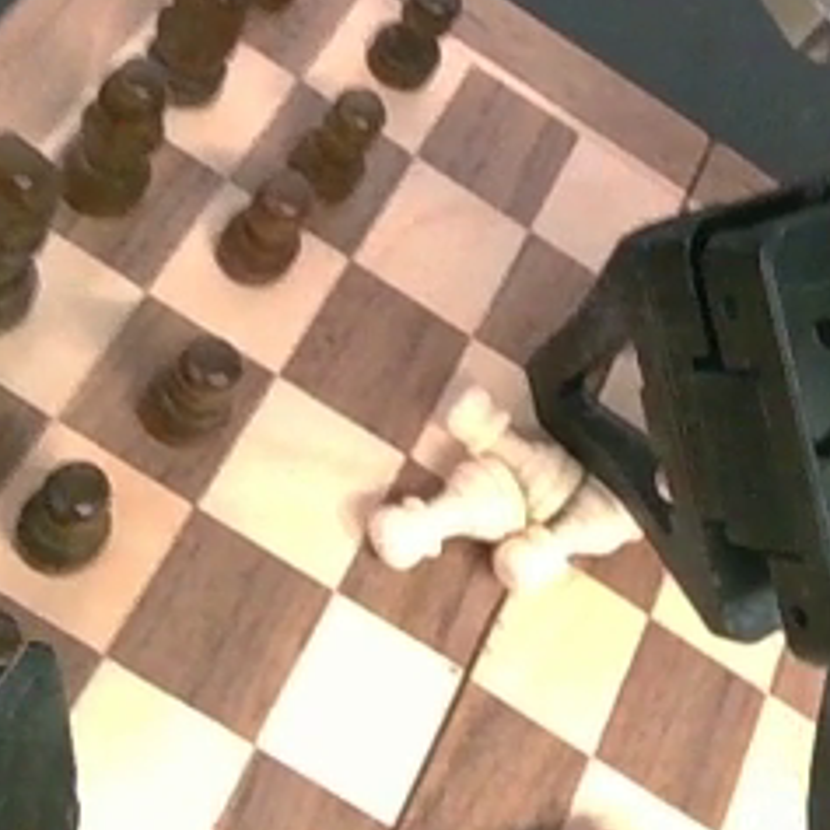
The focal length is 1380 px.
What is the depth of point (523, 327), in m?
0.29
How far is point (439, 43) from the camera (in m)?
0.31
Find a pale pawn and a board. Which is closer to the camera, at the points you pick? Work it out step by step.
Pale pawn: pixel (548, 471), depth ~ 26.5 cm
Board: pixel (320, 733), depth ~ 23.8 cm
Comparison: 23.8 < 26.5
Answer: board
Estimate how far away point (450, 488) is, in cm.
25.9
